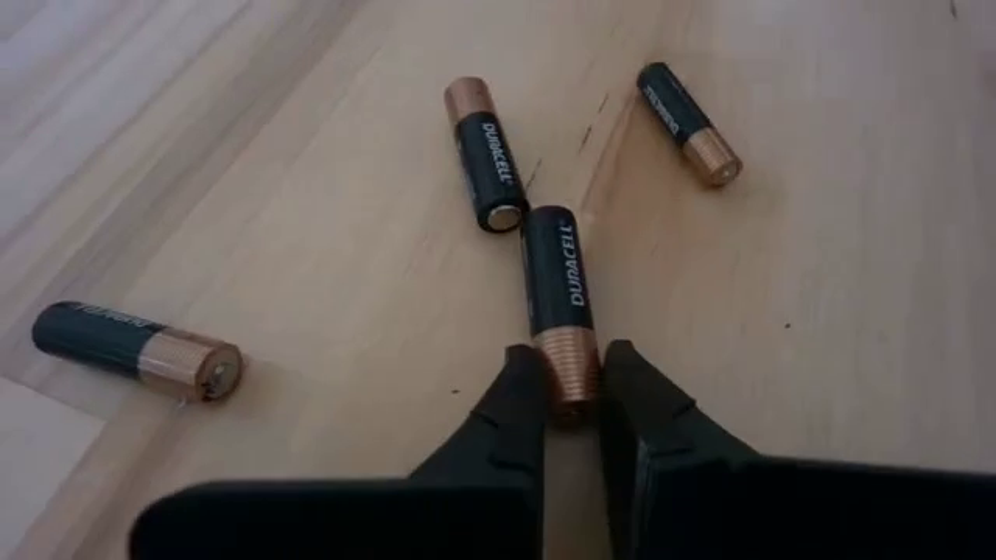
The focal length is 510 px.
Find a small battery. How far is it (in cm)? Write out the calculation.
Pixel: (690, 126)
Endpoints: (672, 136), (704, 112)
Size in pixels = √((704 - 672)² + (136 - 112)²) = 40 px
Actual size ≈ 1.0 cm
Distance from the camera = focal length × actual size / size in pixels = 510 × 1.0 / 40 = 12.8 cm
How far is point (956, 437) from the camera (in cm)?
9.3
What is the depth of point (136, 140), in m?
0.154
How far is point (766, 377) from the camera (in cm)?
10.1
